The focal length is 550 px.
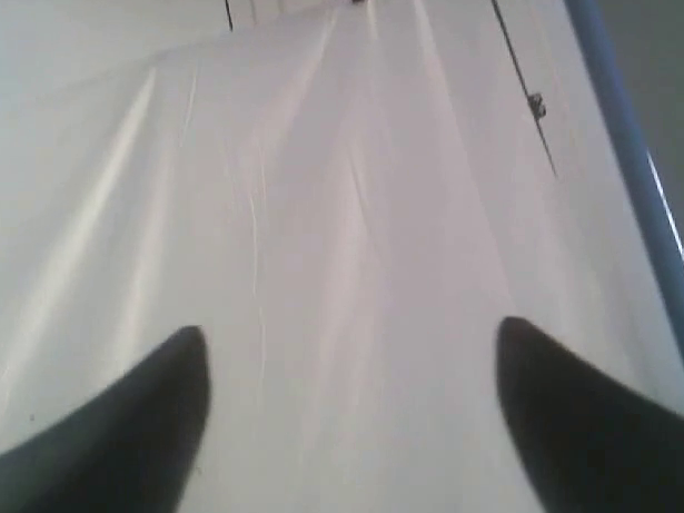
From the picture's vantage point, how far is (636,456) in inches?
2.76

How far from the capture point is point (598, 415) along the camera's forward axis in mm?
86

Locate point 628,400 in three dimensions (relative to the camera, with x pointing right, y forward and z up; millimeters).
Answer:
(44, 86, -22)

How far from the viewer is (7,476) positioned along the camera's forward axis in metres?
0.065

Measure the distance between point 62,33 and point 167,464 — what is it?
84.5cm

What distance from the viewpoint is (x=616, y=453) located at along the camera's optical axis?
0.073 metres

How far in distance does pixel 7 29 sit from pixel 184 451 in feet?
2.845

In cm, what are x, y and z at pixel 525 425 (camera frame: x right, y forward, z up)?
(3.4, 10.4, -3.1)

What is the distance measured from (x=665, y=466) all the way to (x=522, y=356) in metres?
0.035

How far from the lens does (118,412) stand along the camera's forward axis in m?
0.082

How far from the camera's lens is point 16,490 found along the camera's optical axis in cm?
6.2

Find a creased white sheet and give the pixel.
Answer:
[338,187]

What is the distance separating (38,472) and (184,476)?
0.043 meters

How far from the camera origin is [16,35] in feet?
2.513

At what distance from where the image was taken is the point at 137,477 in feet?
0.285
